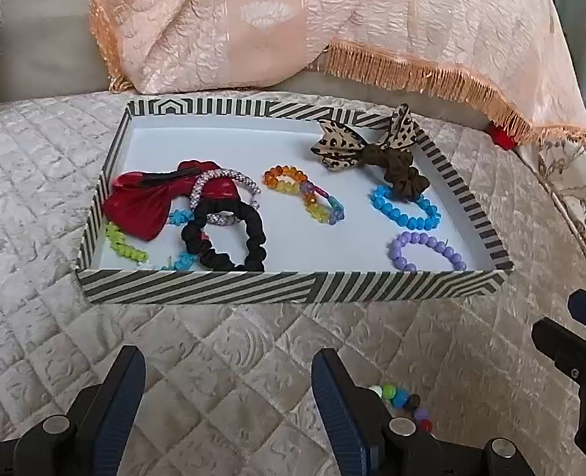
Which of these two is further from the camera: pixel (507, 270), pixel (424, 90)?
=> The farther one is pixel (424, 90).
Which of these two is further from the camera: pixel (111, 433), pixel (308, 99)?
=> The farther one is pixel (308, 99).
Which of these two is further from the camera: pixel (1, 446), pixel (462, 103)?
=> The farther one is pixel (462, 103).
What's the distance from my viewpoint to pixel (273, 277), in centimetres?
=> About 21.6 centimeters.
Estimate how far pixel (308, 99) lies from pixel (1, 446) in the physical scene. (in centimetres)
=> Roughly 51.5 centimeters.
